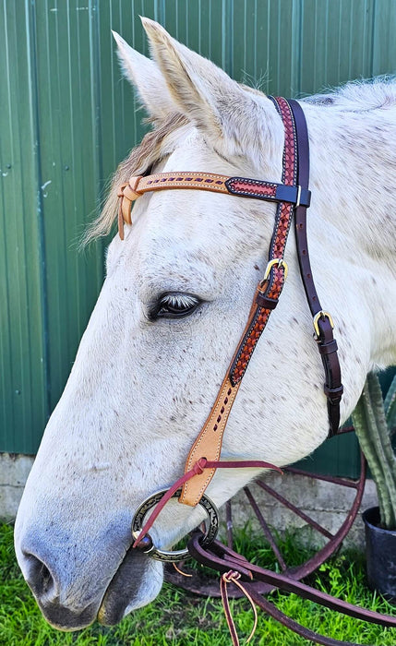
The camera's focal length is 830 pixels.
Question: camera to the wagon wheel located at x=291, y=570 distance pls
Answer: 163.2cm

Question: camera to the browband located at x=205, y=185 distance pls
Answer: 89.5cm

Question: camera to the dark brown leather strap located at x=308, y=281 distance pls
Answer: 90.0cm

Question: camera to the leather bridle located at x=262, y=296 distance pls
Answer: 88.0cm

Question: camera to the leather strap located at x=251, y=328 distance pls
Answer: 88.8cm

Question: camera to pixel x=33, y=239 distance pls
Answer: 185.5cm

